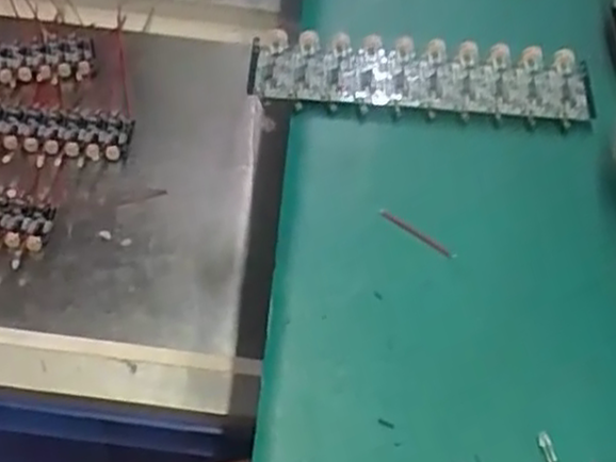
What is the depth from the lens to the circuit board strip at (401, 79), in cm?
39.8
